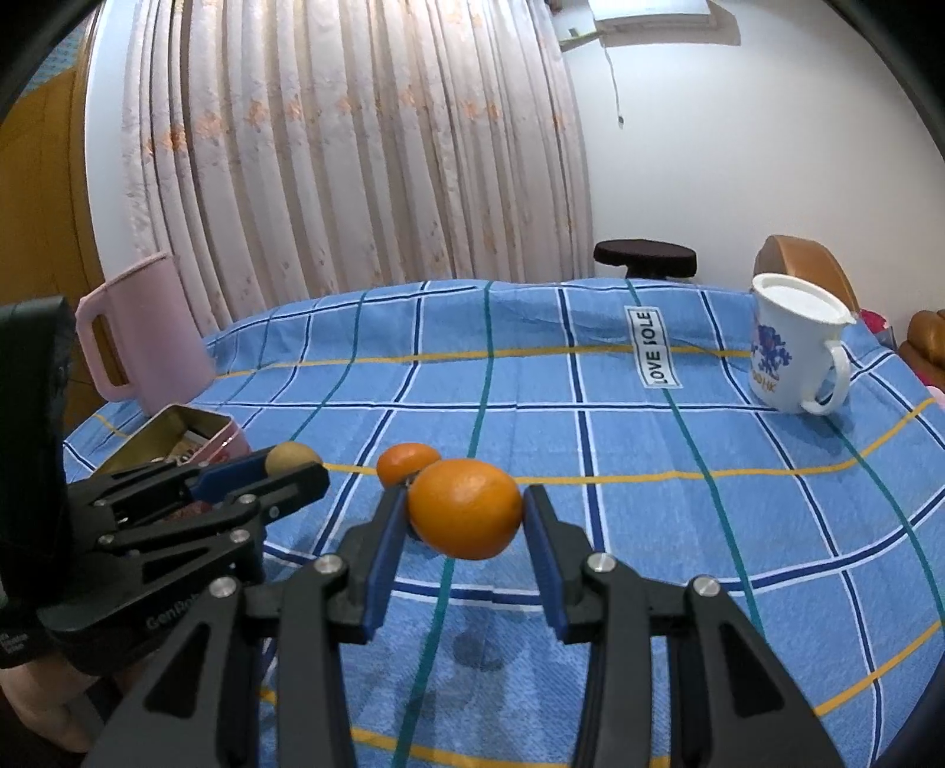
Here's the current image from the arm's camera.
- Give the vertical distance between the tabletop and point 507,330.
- Its height is 2.5 centimeters.
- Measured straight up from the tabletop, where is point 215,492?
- It's 6.3 centimeters up.
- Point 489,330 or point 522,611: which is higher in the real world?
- Point 489,330 is higher.
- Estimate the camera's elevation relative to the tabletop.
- The camera is at 15.9 centimeters.
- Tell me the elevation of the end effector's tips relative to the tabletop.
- The drop is 5.9 centimeters.
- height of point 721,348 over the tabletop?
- It's 1.6 centimeters up.
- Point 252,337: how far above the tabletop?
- It's 3.5 centimeters up.
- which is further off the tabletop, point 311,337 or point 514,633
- Point 311,337 is higher.
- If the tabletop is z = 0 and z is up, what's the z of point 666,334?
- It's 2.6 centimeters up.
